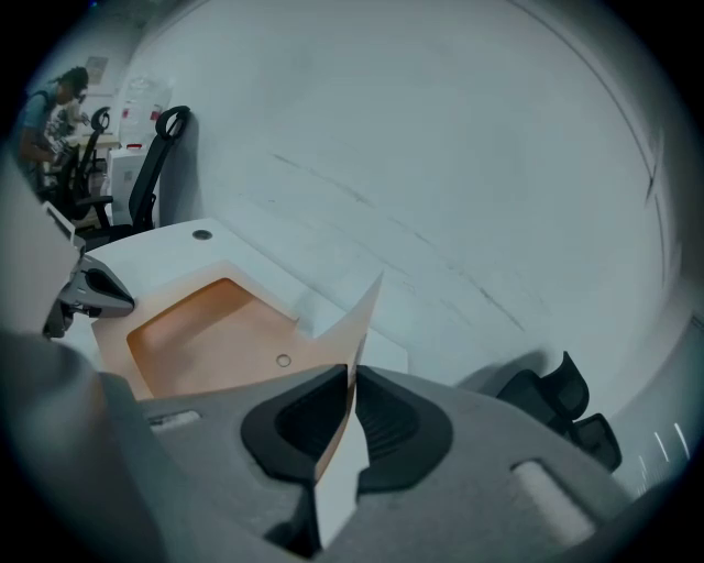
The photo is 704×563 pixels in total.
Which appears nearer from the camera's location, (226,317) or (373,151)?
(226,317)

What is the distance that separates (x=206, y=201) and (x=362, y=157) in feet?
2.116

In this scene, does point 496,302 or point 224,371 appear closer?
point 224,371

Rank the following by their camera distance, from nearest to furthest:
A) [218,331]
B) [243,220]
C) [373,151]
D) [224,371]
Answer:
[224,371] < [218,331] < [373,151] < [243,220]

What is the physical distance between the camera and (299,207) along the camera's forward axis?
0.445 metres

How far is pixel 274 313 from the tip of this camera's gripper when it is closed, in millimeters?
316

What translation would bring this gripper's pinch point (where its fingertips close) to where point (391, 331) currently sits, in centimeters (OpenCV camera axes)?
(13.0, 11.7, 42.6)

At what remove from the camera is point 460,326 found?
0.467 meters

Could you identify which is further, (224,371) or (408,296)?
(408,296)

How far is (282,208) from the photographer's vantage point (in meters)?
0.457

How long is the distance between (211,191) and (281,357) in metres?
0.676

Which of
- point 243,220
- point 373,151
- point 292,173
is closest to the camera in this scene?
point 373,151

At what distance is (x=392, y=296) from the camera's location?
1.588 ft

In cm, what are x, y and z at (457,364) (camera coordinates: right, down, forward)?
(38.4, 31.4, 52.3)

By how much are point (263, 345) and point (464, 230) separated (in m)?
0.543

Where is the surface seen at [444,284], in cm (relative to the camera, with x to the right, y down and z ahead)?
(25.5, 1.0, 43.3)

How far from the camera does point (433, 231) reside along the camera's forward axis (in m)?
0.389

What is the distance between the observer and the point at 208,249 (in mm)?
402

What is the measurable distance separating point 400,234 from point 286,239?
0.343 m

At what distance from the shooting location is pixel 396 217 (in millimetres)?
399

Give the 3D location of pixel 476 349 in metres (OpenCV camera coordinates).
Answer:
(0.432, 0.242, 0.483)

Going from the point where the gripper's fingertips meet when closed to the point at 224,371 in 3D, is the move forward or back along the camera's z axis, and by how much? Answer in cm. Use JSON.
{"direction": "forward", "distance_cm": 13.3}

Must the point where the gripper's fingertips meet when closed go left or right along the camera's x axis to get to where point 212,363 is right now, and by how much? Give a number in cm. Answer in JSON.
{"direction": "left", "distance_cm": 25.6}

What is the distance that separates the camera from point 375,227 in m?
0.421

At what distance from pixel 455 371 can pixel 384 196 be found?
0.662 m

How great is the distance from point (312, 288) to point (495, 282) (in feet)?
1.833

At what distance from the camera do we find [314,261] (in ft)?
1.640
